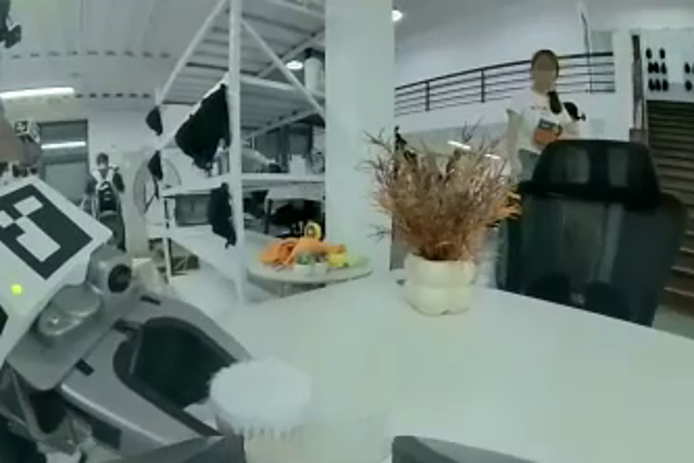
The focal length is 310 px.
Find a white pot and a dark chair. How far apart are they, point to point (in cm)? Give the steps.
White pot: pixel (440, 284), depth: about 42.0 cm
Dark chair: pixel (595, 245), depth: about 67.5 cm
Difference in the image plane: about 56.0 cm
Depth difference = 67.5 - 42.0 = 25.5 cm
Total distance = sqrt(difference in the image plane^2 + depth difference^2) = sqrt(56.0^2 + 25.5^2) = 61.5 cm
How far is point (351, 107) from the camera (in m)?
1.243
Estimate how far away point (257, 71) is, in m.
1.959
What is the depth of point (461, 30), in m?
5.038
